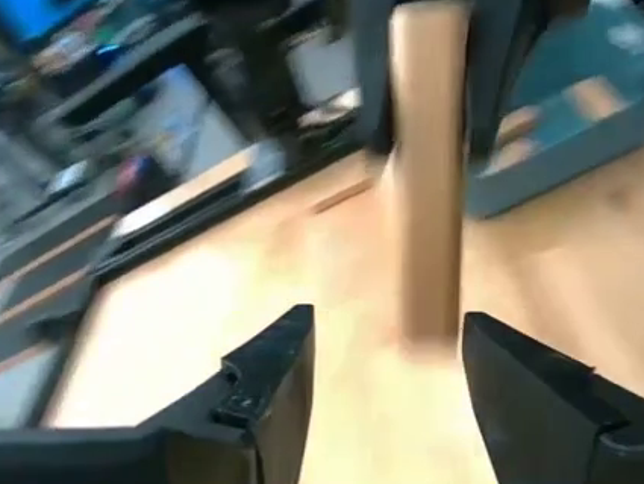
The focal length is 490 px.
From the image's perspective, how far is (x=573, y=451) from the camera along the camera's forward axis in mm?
62

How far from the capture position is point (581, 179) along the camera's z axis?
1.281ft

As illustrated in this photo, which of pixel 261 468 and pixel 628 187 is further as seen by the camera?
pixel 628 187

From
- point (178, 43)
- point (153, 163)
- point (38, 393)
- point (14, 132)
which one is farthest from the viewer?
point (14, 132)

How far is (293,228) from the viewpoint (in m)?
0.578

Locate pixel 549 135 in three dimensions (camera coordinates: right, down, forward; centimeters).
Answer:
(20.9, -9.8, 43.8)

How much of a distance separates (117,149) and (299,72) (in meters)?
4.057

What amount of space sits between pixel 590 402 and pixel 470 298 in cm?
32.2

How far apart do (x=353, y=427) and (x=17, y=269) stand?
403.2cm

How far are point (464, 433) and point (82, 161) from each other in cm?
450.7

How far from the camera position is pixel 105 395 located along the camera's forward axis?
0.553 m

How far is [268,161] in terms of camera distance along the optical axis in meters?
0.678

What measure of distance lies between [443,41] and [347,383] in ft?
1.048

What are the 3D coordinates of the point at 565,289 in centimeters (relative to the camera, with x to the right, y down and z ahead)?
(17.2, 3.3, 33.3)

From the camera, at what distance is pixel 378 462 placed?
32.6 centimetres

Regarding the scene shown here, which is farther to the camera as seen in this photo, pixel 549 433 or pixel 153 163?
pixel 153 163

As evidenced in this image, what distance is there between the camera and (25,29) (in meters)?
1.060

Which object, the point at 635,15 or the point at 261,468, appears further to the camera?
the point at 635,15

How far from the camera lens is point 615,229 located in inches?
13.49

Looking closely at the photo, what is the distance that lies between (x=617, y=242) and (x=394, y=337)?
0.179 meters

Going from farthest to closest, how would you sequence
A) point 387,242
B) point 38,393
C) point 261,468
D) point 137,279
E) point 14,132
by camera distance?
point 14,132 > point 137,279 > point 38,393 > point 387,242 > point 261,468

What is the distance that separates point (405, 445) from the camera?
1.057 ft

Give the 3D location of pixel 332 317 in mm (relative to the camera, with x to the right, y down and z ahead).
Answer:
(10, 68, 443)
